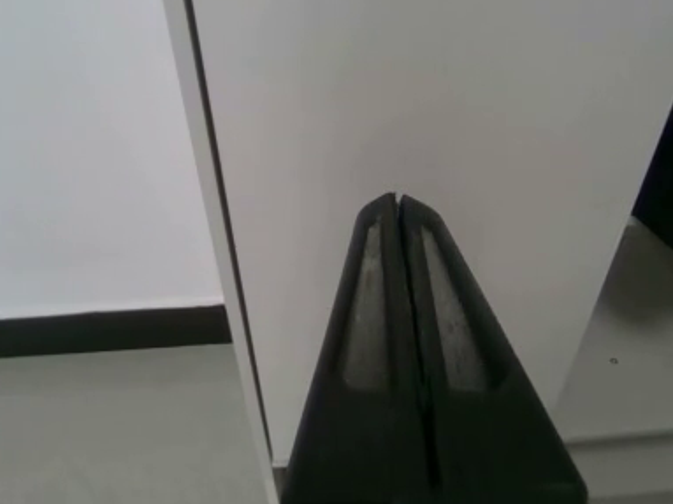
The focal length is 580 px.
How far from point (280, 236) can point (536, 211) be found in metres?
0.135

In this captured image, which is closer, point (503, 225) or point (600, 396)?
point (503, 225)

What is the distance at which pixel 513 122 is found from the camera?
0.263m

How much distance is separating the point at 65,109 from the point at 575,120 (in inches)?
18.54

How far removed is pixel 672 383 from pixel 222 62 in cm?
52.4

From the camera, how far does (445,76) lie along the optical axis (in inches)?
9.60

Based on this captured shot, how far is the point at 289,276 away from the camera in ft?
1.035

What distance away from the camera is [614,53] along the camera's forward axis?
0.810ft

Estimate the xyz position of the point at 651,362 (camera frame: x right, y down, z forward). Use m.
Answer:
(0.311, 0.109, 0.563)

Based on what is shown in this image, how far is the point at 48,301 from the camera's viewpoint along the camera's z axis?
70.5 centimetres

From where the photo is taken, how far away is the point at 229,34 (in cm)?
22.6

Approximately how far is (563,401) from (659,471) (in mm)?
171

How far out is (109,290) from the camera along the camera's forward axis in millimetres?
699

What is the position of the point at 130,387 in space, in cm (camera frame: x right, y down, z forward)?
(-25.1, 16.5, 71.6)

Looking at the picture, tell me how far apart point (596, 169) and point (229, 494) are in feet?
1.666

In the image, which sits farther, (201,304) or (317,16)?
(201,304)

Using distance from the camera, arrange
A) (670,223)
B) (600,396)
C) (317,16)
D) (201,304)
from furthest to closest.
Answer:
(201,304) → (600,396) → (670,223) → (317,16)

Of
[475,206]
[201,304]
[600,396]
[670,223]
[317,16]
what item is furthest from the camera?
[201,304]

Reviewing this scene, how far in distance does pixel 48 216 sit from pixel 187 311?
0.192 meters

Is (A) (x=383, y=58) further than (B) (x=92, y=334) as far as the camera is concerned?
No

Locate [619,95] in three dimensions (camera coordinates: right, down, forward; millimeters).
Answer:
(131, -72, 261)

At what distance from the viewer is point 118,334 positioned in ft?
2.419

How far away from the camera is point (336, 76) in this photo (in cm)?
23.9
